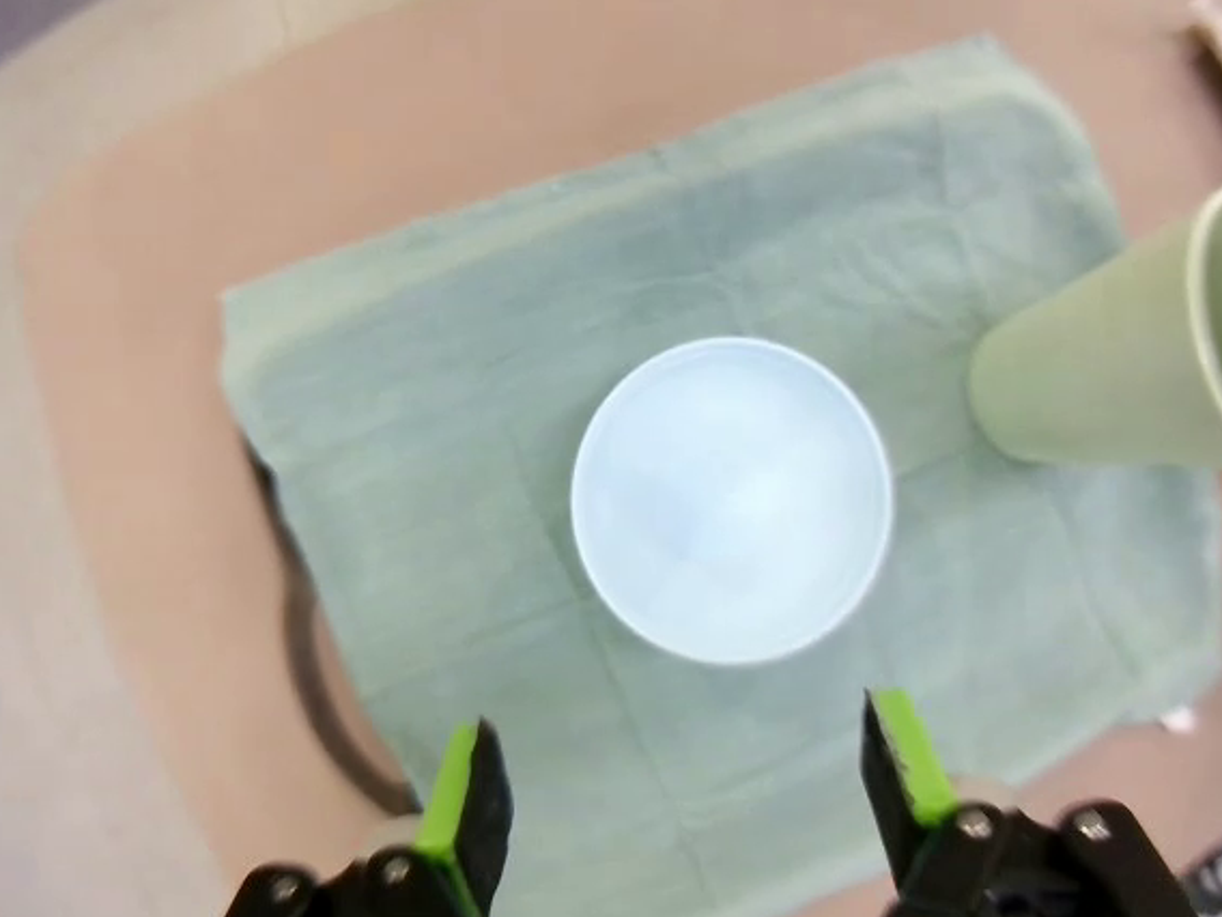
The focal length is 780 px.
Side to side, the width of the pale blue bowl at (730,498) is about one hundred twenty-one millimetres.
